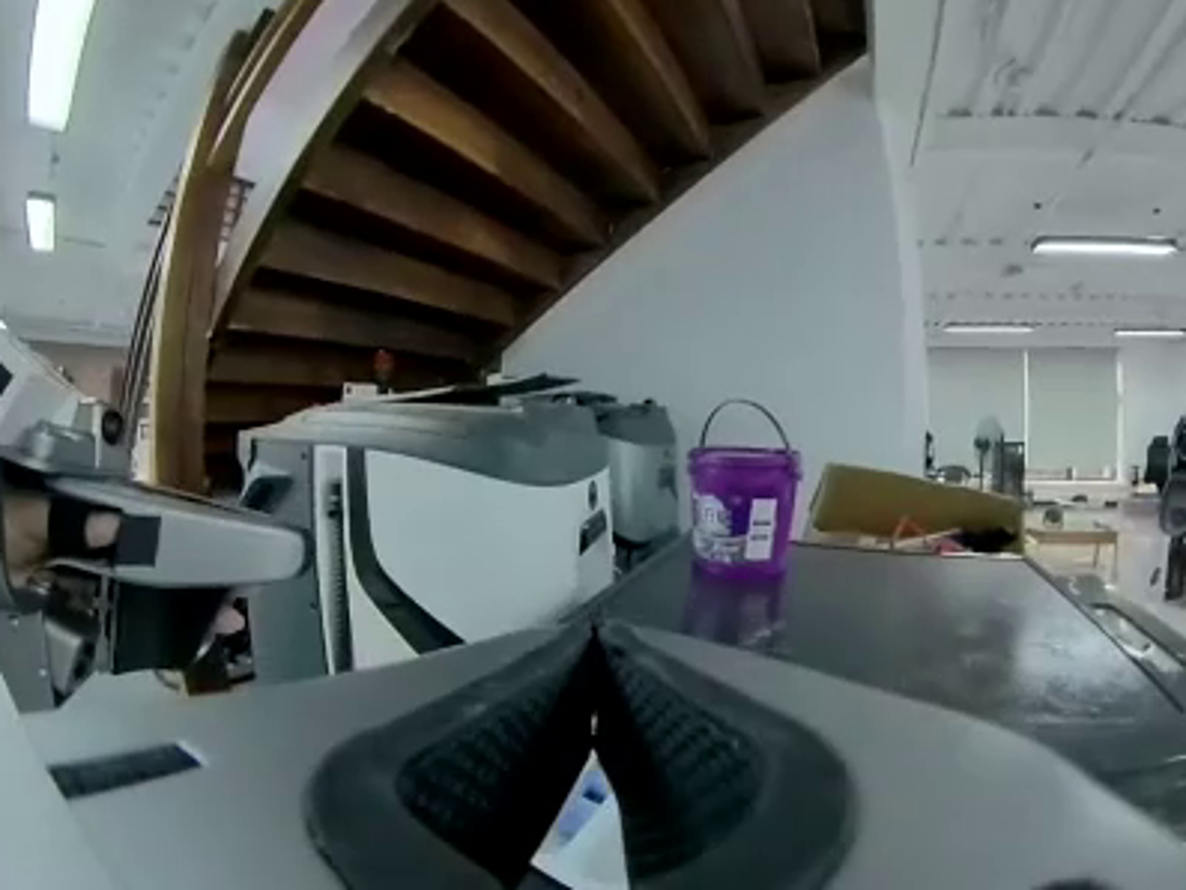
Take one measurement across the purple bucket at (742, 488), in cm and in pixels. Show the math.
Physical size ≈ 14.3 cm
Edge pixels: (691, 489), (796, 489)
Size in pixels = 796 − 691 = 105 px
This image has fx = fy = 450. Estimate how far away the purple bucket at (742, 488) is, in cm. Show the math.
Distance = focal length × physical size / size in pixels = 450 × 14.3 / 105 = 61.3 cm
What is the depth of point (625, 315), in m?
1.86
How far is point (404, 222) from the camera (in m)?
1.24
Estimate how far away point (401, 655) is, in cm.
58.3
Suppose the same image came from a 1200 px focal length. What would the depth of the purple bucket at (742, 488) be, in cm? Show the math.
Distance = focal length × physical size / size in pixels = 1200 × 14.3 / 105 = 163.4 cm
